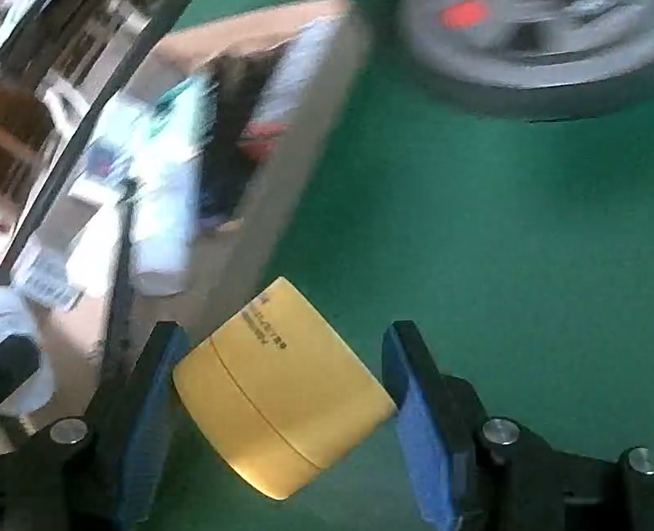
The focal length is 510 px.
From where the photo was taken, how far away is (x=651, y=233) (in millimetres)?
162

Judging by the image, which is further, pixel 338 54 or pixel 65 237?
pixel 65 237

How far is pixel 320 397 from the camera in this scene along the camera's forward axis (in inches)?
3.89

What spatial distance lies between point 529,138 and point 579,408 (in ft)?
0.384

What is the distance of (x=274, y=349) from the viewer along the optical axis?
10.4cm

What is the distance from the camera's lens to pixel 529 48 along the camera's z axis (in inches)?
8.82

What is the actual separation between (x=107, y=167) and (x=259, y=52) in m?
0.134

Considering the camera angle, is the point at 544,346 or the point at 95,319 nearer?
the point at 544,346

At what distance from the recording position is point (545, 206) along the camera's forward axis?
0.191 m

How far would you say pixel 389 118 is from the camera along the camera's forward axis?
255 mm

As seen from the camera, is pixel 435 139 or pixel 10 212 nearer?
pixel 435 139

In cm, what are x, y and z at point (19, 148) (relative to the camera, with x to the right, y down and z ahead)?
(-161.1, -58.5, 225.6)

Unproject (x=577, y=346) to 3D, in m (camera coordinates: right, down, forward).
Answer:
(0.089, 0.030, 0.163)

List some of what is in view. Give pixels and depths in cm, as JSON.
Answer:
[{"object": "green table", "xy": [594, 244], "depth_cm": 17.4}, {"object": "round yellow jar", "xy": [283, 401], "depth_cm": 9.9}]

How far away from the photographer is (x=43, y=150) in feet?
7.991

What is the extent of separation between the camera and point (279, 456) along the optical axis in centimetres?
9.7

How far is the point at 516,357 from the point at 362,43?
199mm

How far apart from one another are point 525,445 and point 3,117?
113.01 inches
